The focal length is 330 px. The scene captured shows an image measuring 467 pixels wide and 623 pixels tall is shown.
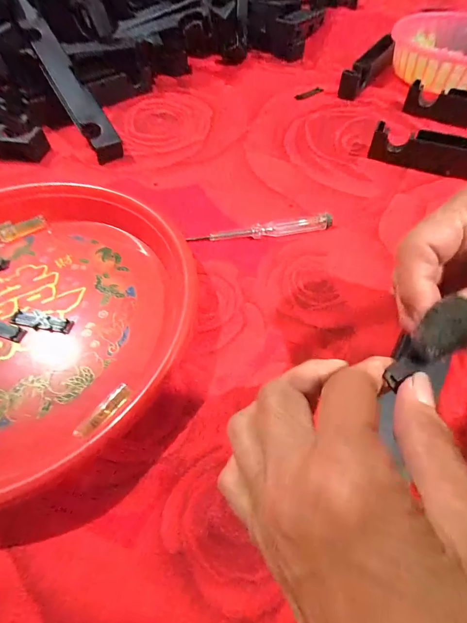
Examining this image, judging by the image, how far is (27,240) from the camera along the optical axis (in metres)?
0.290

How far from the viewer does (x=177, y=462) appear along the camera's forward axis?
191mm

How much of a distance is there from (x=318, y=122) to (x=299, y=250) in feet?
0.729

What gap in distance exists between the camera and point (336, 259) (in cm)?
28.0

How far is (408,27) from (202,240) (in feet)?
1.588

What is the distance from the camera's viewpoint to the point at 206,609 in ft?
0.507

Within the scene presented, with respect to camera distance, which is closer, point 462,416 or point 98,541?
point 98,541

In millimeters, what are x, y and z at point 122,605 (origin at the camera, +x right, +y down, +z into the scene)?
(-52, 138, 155)

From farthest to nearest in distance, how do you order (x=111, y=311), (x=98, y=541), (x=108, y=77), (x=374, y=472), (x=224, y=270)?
(x=108, y=77) → (x=224, y=270) → (x=111, y=311) → (x=98, y=541) → (x=374, y=472)

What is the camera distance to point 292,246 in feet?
0.945

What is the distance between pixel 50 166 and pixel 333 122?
0.337 metres

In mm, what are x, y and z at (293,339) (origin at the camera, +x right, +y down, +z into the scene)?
(43, 20, 235)

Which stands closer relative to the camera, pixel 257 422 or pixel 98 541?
pixel 257 422

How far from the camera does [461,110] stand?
1.275 feet

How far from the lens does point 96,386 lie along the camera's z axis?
217 millimetres

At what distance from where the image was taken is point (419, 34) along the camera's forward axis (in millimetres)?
484

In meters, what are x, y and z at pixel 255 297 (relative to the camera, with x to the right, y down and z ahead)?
(0.018, -0.011, 0.263)

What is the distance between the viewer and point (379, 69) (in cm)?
44.4

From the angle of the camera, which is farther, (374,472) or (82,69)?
(82,69)

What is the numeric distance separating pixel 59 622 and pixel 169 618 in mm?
51

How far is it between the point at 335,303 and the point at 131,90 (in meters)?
0.394

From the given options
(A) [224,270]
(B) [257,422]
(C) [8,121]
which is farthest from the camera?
(C) [8,121]

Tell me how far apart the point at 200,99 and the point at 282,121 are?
12.3 cm
